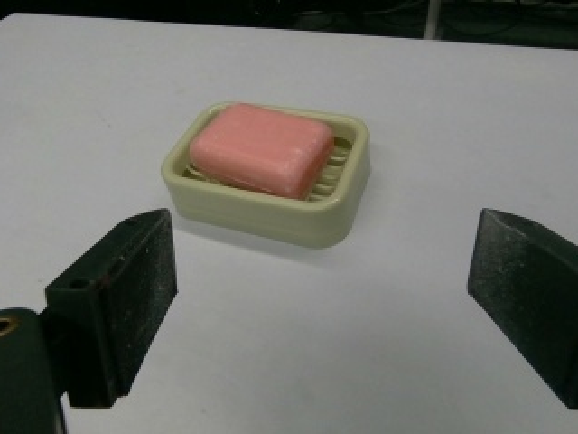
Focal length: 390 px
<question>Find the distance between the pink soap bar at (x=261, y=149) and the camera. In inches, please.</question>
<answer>9.0</answer>
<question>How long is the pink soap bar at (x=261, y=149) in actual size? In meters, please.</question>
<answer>0.078</answer>
